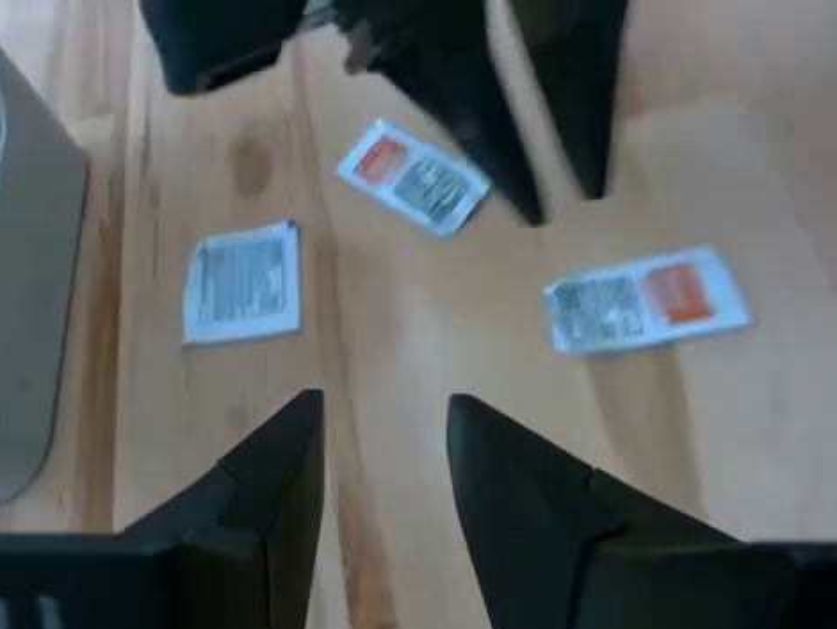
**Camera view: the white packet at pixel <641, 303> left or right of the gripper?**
For the white packet at pixel <641, 303>, it's right.

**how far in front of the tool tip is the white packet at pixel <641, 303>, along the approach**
97 mm.

